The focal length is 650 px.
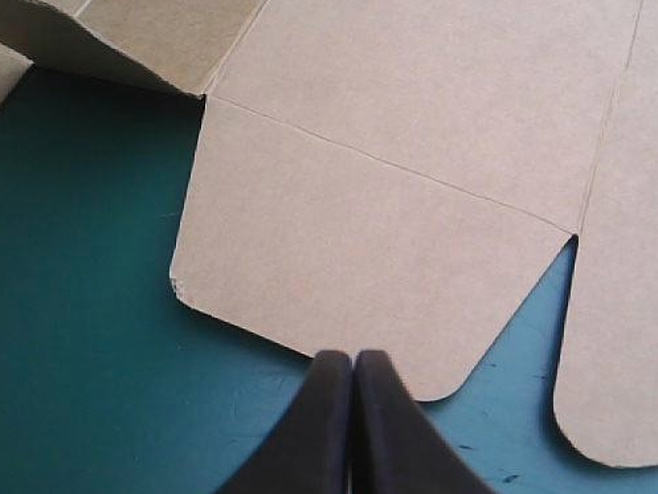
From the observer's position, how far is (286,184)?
0.30 m

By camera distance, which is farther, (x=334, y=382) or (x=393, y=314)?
(x=393, y=314)

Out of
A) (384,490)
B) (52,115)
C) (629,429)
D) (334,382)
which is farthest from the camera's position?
(52,115)

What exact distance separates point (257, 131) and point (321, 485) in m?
0.25

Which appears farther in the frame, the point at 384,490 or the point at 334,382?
the point at 334,382

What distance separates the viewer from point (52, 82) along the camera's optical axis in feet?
1.08

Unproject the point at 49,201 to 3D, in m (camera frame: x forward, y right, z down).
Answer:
(0.298, -0.125, -0.020)

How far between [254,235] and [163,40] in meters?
0.13

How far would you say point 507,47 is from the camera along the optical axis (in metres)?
0.34

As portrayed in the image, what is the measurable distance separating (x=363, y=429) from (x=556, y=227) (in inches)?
8.65

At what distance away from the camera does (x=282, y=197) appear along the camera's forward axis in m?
0.29

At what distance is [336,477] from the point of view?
80mm

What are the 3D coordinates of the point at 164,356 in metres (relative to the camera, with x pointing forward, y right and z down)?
(0.264, -0.065, 0.044)

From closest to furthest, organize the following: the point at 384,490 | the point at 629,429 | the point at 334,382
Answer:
the point at 384,490
the point at 334,382
the point at 629,429

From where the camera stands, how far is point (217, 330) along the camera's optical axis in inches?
10.57

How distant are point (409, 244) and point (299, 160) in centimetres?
6.6

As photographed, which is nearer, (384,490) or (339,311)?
(384,490)

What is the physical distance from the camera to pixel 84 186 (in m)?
0.30

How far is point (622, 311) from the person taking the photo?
0.881 ft

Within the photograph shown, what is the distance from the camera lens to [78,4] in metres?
0.35

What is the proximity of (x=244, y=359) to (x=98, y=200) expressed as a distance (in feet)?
0.34

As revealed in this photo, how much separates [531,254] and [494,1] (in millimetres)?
155

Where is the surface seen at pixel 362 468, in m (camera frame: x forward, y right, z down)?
(0.093, 0.005, 0.031)
